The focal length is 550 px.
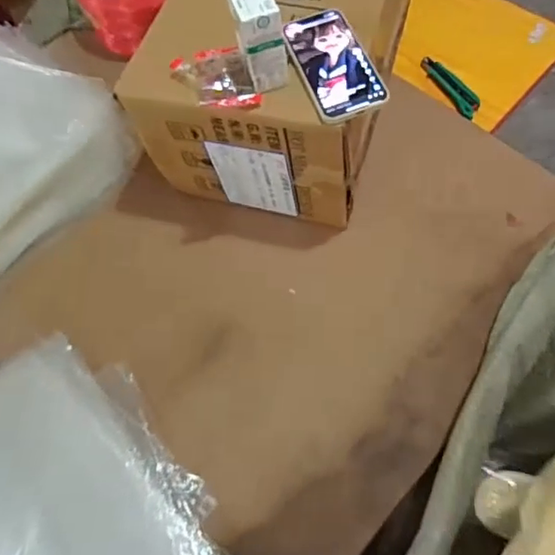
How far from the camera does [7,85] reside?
0.843 meters

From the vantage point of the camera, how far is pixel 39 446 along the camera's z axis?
712mm

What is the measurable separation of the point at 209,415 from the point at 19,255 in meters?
0.358

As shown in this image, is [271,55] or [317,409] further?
[317,409]

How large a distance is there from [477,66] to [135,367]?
2.480 feet

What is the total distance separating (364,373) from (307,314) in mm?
113

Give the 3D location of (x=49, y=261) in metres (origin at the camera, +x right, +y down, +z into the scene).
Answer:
(-0.326, -0.029, 0.831)

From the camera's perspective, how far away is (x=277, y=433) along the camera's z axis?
0.737 m

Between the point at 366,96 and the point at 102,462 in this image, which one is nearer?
the point at 366,96

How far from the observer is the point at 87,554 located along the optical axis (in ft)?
2.184

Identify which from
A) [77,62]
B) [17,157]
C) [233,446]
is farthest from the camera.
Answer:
[77,62]

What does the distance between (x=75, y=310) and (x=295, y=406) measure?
1.120 ft

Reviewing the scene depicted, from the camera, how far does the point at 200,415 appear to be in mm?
741

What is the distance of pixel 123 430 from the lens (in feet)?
2.349

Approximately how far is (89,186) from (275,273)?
1.011 ft

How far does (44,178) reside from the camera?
2.699 feet

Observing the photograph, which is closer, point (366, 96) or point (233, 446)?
point (366, 96)

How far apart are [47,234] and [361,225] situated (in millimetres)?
458

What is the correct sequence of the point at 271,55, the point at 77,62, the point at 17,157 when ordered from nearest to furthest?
the point at 271,55
the point at 17,157
the point at 77,62

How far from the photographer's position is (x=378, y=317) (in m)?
0.784

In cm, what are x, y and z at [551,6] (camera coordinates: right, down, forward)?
(82.9, -81.8, 152.0)

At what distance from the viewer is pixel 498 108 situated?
36.95 inches

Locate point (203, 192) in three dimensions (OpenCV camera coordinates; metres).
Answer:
(-0.104, -0.126, 0.798)
